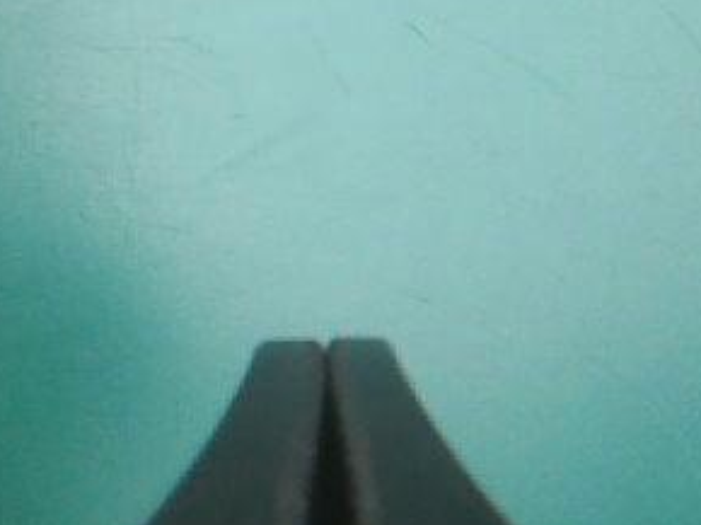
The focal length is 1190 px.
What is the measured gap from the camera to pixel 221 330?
303 mm

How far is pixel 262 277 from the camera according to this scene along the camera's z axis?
305 millimetres

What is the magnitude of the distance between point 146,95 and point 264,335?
6.7cm

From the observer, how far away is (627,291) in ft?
1.080

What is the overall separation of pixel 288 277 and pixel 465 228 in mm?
49

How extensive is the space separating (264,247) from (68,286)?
49 millimetres

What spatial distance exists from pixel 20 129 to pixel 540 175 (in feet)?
0.447

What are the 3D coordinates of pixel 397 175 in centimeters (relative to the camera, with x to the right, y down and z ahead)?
(1.2, -2.3, 31.3)

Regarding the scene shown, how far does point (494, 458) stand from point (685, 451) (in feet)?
0.178

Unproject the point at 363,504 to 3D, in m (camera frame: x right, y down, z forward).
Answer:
(0.001, 0.017, 0.089)

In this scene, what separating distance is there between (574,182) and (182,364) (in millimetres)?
115

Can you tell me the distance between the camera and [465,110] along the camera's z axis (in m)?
0.317

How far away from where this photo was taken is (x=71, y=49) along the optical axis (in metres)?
0.292

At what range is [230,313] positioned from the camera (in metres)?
0.303

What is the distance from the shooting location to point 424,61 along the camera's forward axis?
31.4cm

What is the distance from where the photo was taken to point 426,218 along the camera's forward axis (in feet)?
1.033

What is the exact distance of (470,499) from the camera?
90 millimetres

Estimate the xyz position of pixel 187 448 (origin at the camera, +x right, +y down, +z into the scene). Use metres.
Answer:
(-0.040, 0.045, 0.302)
